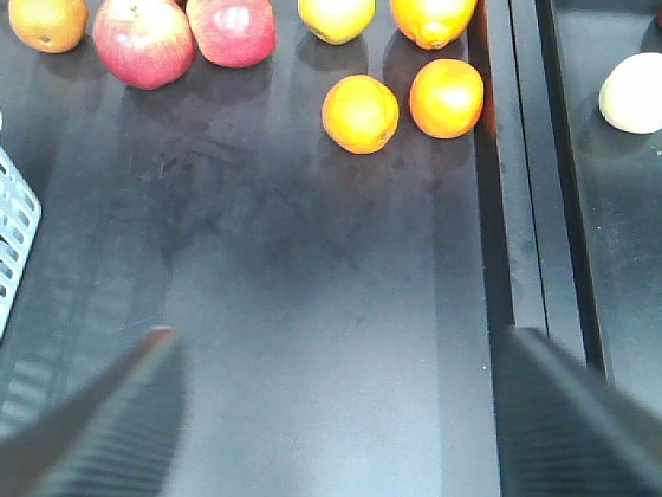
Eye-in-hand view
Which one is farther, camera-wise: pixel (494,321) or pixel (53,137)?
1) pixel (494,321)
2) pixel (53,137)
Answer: 2
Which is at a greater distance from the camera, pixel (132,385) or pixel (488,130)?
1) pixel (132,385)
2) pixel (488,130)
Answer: 2
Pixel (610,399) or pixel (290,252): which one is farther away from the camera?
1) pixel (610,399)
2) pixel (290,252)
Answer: 2
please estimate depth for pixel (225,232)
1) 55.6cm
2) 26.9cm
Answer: 1
